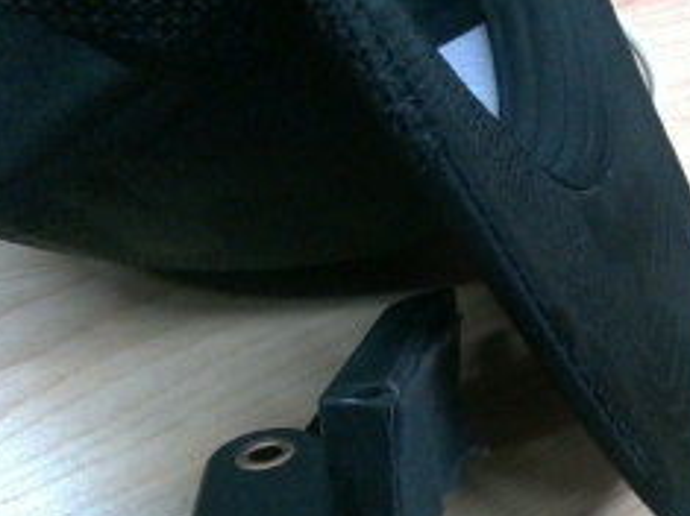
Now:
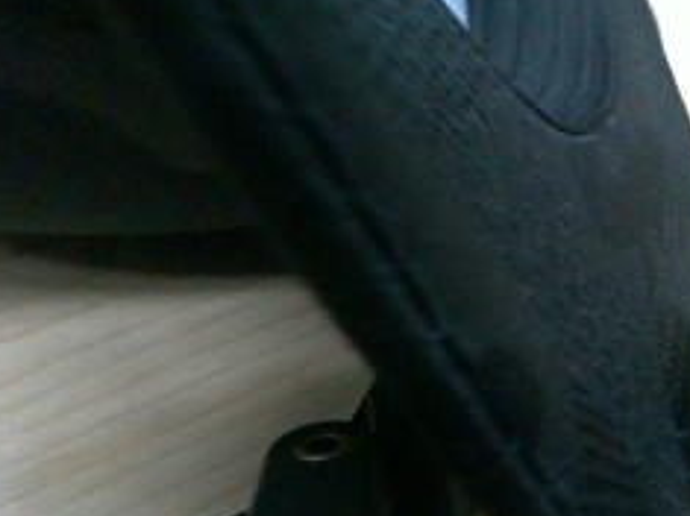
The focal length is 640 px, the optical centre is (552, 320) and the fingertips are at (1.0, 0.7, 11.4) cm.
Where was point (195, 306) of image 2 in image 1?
[310, 318]
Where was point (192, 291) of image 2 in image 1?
[306, 307]
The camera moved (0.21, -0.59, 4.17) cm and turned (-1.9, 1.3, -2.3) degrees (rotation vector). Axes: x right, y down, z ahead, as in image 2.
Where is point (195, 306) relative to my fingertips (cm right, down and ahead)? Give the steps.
Same point in image 1: (310, 318)
Lens distortion: small
Corrected for the turn = (310, 318) rotated by (1.9, -1.3, 2.3) degrees = (294, 287)
Shift in x = 294 − 195 = 99 px
Pixels from centre = 294 − 552 = -258 px
Depth = (focal length × move right − pixels from centre × move ahead) ÷ shift = (640 × 0.21 − (-258) × 4.17) ÷ 99 = (134.4 − (-1075.86)) ÷ 99 = 1210.26 ÷ 99 = 12.2 cm
Right of the camera = (x − centre x) × depth ÷ focal length = (195 − 552) × 12.2 ÷ 640 = -6.8 cm
Down from the camera = (y − centre y) × depth ÷ focal length = (306 − 320) × 12.2 ÷ 640 = -0.3 cm
From the fingertips = (right, down, depth) − fingertips = (-6.8, -0.3, 12.2) − (1.0, 0.7, 11.4) = (-7.8, -1.0, 0.8) cm
Would the fingertips close on that exact spot? no
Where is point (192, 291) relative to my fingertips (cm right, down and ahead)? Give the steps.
Same point in image 1: (306, 307)
Lens distortion: small
Corrected for the turn = (306, 307) rotated by (1.9, -1.3, 2.3) degrees = (290, 275)
Shift in x = 290 − 192 = 98 px
Pixels from centre = 290 − 552 = -262 px
Depth = (focal length × move right − pixels from centre × move ahead) ÷ shift = (640 × 0.21 − (-262) × 4.17) ÷ 98 = (134.4 − (-1092.54)) ÷ 98 = 1226.94 ÷ 98 = 12.5 cm
Right of the camera = (x − centre x) × depth ÷ focal length = (192 − 552) × 12.5 ÷ 640 = -7.0 cm
Down from the camera = (y − centre y) × depth ÷ focal length = (291 − 320) × 12.5 ÷ 640 = -0.6 cm
From the fingertips = (right, down, depth) − fingertips = (-7.0, -0.6, 12.5) − (1.0, 0.7, 11.4) = (-8.0, -1.3, 1.1) cm
Would the fingertips close on that exact spot? no
